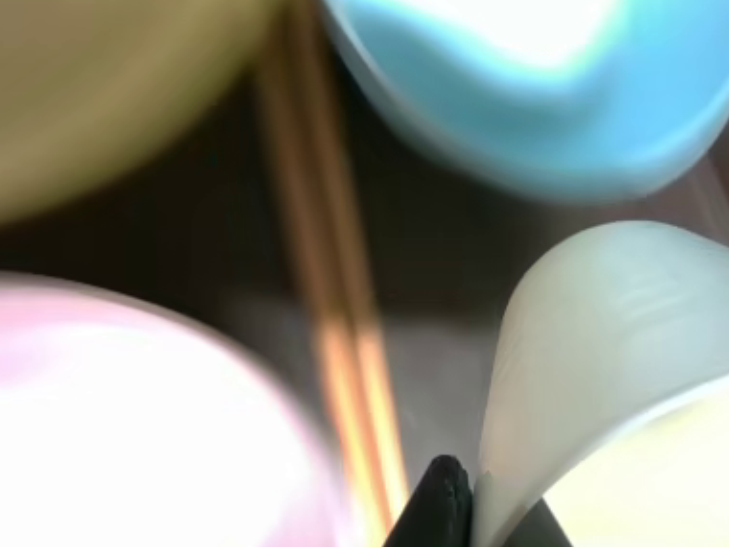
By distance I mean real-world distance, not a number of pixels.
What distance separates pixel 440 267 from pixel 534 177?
0.049 meters

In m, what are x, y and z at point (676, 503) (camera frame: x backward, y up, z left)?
(-0.131, -0.052, -0.070)

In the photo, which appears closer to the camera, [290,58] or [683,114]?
[683,114]

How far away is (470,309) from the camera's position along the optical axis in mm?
184

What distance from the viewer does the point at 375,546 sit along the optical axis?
177 mm

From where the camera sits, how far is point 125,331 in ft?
0.534

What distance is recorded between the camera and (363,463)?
0.176 metres

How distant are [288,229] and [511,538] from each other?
117 mm

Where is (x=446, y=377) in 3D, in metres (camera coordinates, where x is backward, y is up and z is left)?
(-0.183, -0.030, -0.024)

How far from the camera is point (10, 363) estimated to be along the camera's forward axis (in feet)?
0.516

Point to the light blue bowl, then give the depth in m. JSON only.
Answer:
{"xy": [559, 54], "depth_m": 0.186}

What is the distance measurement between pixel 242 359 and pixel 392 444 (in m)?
0.048

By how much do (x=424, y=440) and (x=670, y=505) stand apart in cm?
7.2

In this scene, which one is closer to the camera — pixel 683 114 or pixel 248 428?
pixel 683 114

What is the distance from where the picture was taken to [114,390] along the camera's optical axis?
0.162 meters

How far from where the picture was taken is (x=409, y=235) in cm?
17.9

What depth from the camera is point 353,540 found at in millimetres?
176
